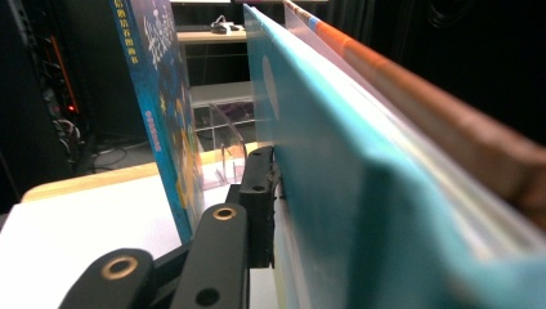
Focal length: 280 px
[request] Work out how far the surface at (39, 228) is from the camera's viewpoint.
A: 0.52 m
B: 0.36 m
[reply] B: 0.36 m
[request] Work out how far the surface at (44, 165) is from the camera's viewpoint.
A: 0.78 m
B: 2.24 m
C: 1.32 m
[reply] C: 1.32 m
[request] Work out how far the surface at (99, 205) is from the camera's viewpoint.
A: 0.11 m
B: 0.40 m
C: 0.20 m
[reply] B: 0.40 m
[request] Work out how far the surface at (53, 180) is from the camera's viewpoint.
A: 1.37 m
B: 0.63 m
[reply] A: 1.37 m
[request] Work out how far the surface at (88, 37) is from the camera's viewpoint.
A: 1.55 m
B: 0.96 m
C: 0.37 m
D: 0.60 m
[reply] A: 1.55 m
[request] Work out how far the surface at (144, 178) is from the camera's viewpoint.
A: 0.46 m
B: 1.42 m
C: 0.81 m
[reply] A: 0.46 m
